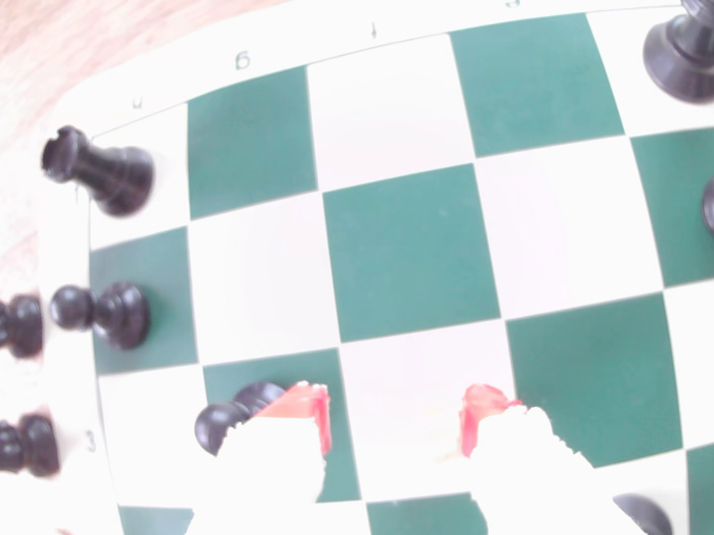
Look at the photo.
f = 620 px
**Question:** Could you work out the distance between pixel 263,112 and pixel 643,176? (in inches) Leave out the unit.
**Answer:** 3.8

**Question:** At what distance from the camera does pixel 643,176 appear? (in inches) Leave out the unit.
**Answer:** 5.0

**Question:** Tell me the distance from the camera to pixel 683,272. (in inches) Leave out the unit.
**Answer:** 4.7

